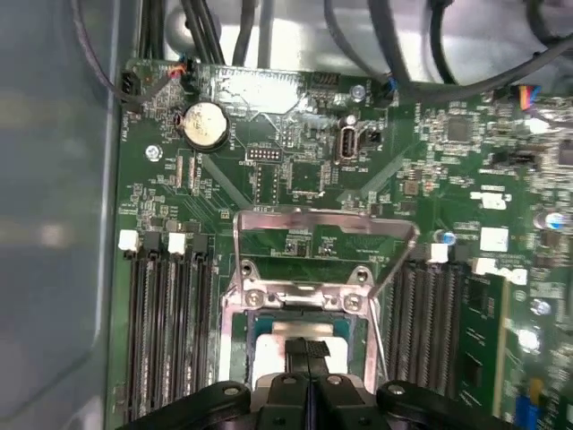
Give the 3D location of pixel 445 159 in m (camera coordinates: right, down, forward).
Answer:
(0.080, -0.030, 0.176)

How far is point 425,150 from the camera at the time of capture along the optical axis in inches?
6.92

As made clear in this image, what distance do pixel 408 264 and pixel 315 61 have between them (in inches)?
4.52

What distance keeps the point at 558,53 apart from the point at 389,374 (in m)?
0.170

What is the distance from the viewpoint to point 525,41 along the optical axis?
0.627 feet

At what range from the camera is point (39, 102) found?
0.112m

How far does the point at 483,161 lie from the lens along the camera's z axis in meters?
0.177

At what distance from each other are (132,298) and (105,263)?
20 millimetres

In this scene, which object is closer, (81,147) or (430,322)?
(81,147)

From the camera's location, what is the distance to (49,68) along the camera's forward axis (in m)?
0.116

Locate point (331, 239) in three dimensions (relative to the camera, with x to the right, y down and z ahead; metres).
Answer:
(0.022, 0.010, 0.174)

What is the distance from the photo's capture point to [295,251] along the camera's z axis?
0.567 feet

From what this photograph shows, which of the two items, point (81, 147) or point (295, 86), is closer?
point (81, 147)

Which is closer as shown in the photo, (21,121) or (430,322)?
(21,121)

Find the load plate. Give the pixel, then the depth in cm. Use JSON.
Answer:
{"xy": [305, 296], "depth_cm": 16.9}

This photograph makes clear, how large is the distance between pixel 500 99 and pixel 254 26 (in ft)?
0.432

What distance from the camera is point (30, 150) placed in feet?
0.361

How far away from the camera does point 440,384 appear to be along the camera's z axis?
17.5 cm
